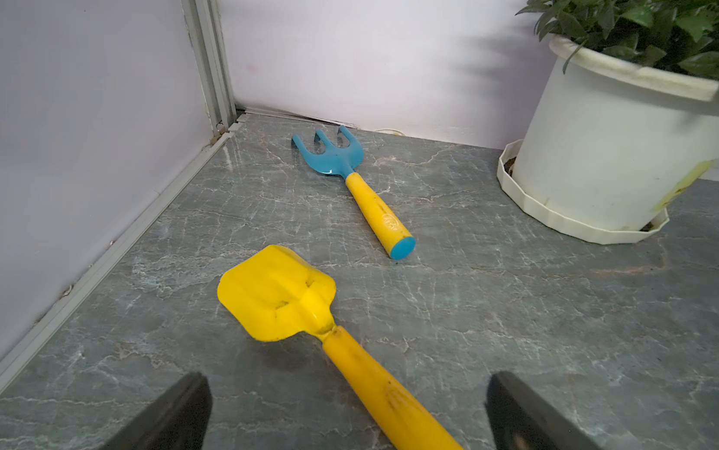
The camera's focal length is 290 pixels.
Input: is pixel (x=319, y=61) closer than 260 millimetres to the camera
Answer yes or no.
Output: no
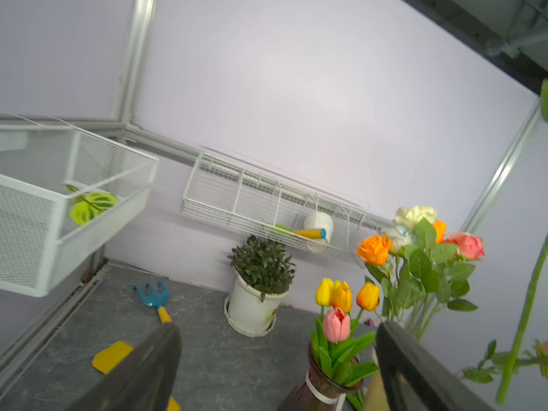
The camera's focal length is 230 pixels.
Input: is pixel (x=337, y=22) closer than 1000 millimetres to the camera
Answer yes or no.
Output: yes
